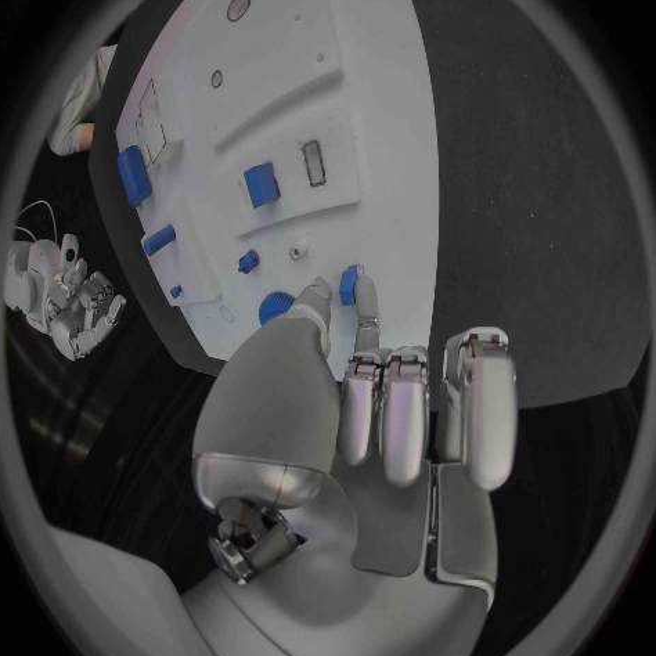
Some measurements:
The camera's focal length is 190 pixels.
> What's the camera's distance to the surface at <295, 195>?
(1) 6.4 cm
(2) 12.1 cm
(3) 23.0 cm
2
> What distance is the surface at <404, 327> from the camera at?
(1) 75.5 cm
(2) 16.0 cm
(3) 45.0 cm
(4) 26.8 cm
2
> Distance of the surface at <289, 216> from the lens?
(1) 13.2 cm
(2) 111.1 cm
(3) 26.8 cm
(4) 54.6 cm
1
